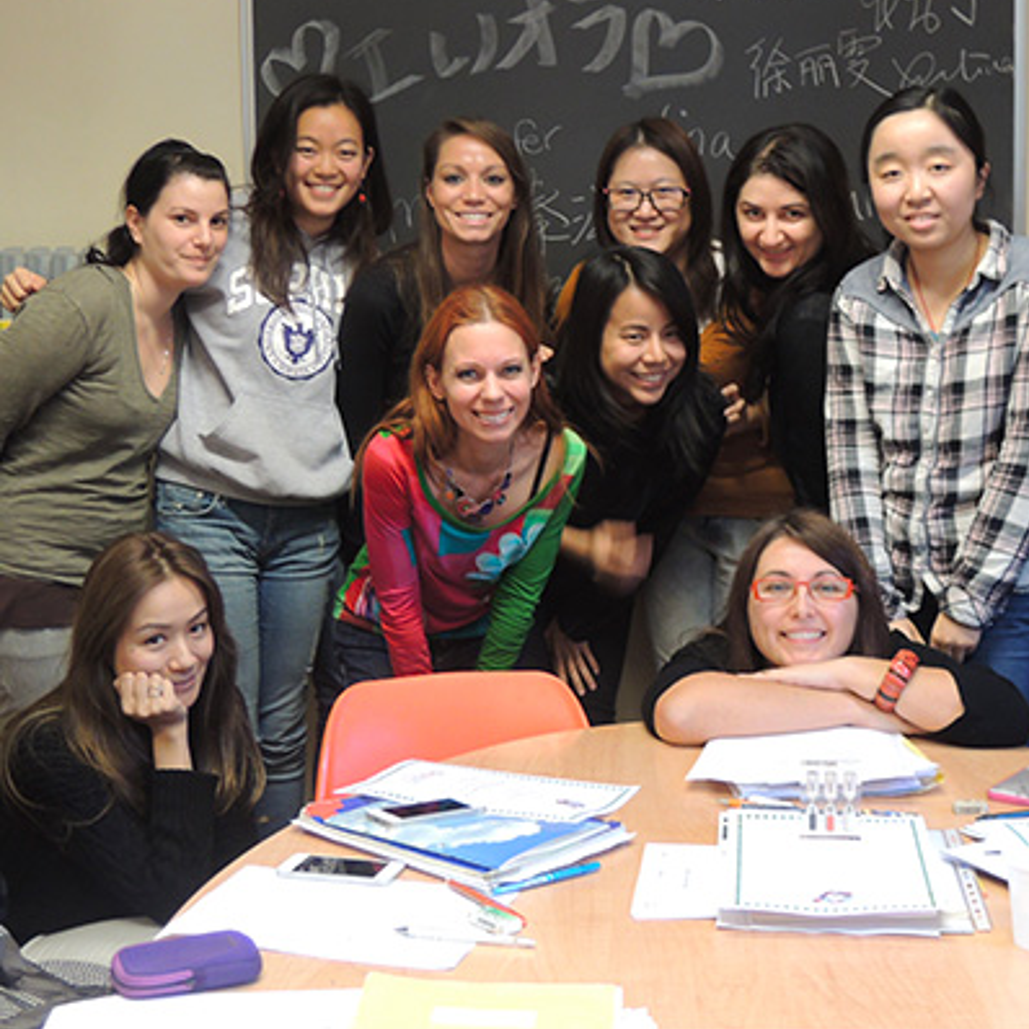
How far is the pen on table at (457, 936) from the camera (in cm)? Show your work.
Edges: (396, 933), (534, 941)
Real span parallel to the image plane ≈ 13.5 cm
Span in the image = √((534 - 396)² + (941 - 933)²) = 138 px
Focal length ≈ 1410 px
Depth = focal length × real span / span in the image = 1410 × 13.5 / 138 = 137.9 cm
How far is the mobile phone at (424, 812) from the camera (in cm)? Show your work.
Edges: (368, 816), (469, 807)
Real span parallel to the image plane ≈ 12.1 cm
Span in the image = √((469 - 368)² + (816 - 807)²) = 101 px
Depth = focal length × real span / span in the image = 1410 × 12.1 / 101 = 168.9 cm
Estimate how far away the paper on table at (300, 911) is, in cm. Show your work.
Edges: (178, 915), (475, 944)
Real span parallel to the image plane ≈ 30.2 cm
Span in the image = √((475 - 178)² + (944 - 915)²) = 298 px
Depth = focal length × real span / span in the image = 1410 × 30.2 / 298 = 142.9 cm
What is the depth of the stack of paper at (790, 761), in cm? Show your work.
Edges: (685, 777), (938, 766)
Real span parallel to the image plane ≈ 33.4 cm
Span in the image = √((938 - 685)² + (777 - 766)²) = 253 px
Depth = focal length × real span / span in the image = 1410 × 33.4 / 253 = 186.1 cm
